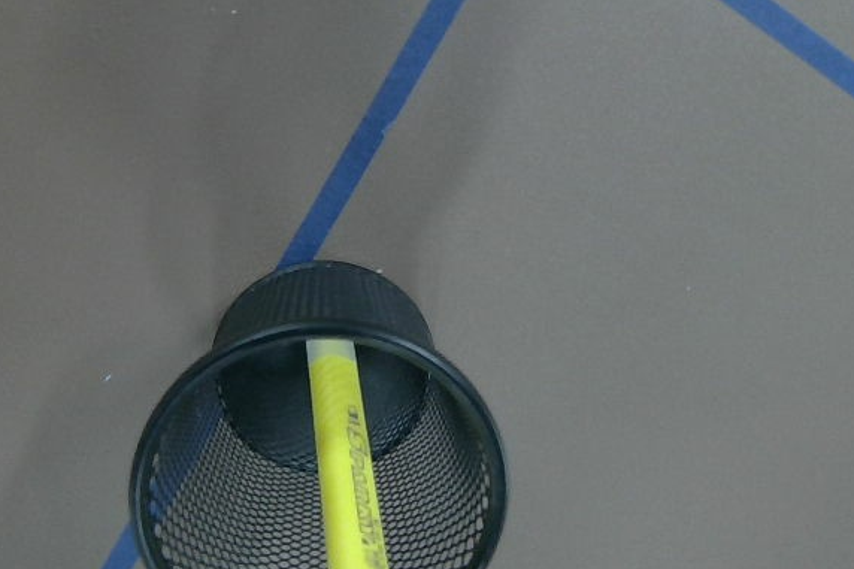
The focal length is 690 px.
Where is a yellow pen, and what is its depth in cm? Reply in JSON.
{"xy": [347, 508], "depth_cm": 17.6}
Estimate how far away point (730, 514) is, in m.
0.288
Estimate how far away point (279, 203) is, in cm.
24.5
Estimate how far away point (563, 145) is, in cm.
24.9
